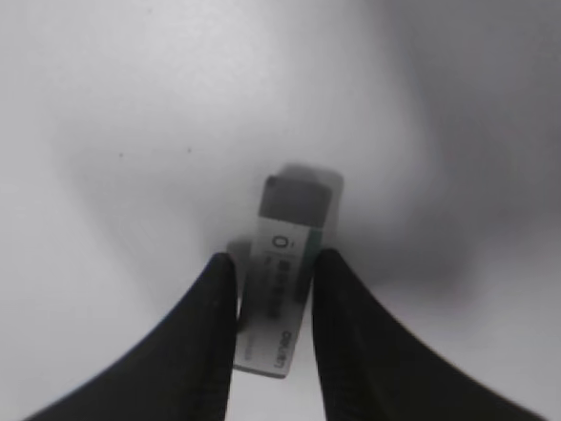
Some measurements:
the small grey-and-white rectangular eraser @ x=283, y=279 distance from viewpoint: 11 cm
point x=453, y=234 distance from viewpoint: 12 cm
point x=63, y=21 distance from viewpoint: 10 cm
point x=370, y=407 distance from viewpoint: 6 cm
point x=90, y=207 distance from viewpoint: 12 cm
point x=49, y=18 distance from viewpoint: 10 cm
